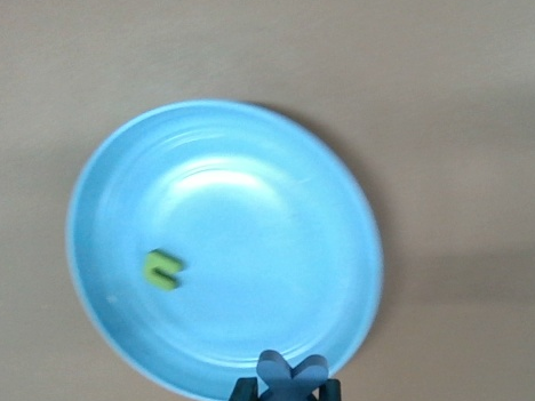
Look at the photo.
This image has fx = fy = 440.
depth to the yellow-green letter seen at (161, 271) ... 300 millimeters
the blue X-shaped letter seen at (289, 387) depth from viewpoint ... 147 millimeters
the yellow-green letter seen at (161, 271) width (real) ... 22 millimeters
